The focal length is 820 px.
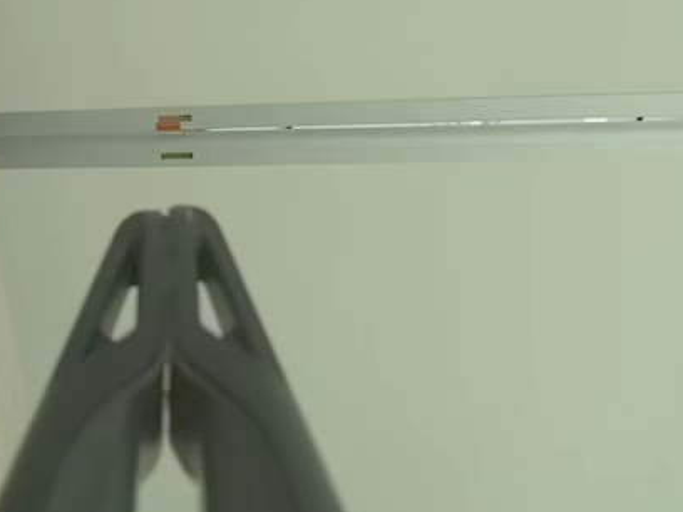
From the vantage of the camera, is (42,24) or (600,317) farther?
(600,317)

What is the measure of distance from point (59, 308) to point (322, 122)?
0.396m

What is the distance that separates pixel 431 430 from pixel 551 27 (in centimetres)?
58.4

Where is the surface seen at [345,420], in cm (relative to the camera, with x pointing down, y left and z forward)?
(22.0, -0.4, 116.0)

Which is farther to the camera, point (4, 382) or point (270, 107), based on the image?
point (270, 107)

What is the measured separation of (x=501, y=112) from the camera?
0.893 m

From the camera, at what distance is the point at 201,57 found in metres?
0.803

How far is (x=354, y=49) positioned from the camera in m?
0.825

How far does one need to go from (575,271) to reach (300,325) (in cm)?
32.4

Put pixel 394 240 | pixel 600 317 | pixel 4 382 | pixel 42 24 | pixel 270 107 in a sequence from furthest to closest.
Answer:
pixel 600 317 > pixel 394 240 > pixel 270 107 > pixel 42 24 > pixel 4 382

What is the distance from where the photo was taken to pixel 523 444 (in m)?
1.229

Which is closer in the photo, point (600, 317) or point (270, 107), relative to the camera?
point (270, 107)

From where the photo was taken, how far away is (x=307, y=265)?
3.239 ft

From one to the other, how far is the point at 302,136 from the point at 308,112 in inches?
1.09

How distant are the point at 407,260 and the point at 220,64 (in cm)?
33.7

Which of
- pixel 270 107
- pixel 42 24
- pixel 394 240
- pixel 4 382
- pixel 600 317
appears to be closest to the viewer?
pixel 4 382

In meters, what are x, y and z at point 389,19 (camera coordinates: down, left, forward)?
(-0.232, -0.047, 0.809)

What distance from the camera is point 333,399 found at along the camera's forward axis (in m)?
1.132

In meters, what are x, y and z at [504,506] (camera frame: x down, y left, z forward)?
(0.363, -0.232, 1.314)

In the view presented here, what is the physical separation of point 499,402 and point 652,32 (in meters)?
0.524

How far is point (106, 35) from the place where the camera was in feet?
2.527

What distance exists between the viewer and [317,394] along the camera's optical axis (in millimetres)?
1116

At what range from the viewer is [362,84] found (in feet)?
2.793
